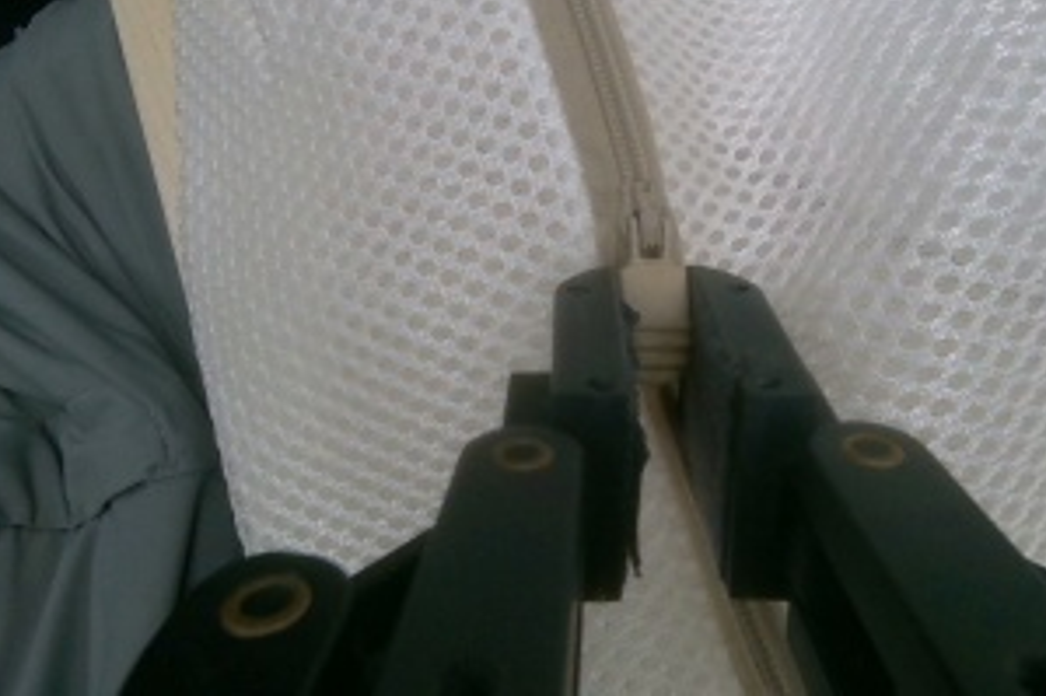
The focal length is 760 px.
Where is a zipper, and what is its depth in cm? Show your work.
Position in the image: (589, 57)
Opposite edges: (567, 123), (641, 101)
Apparent size = √((641 - 567)² + (123 - 101)²) = 77 px
True size ≈ 1.0 cm
Distance from the camera = focal length · true size / apparent size = 760 · 1.0 / 77 = 9.9 cm
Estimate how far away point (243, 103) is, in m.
0.136
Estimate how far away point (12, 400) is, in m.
0.226
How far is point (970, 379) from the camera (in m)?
0.125
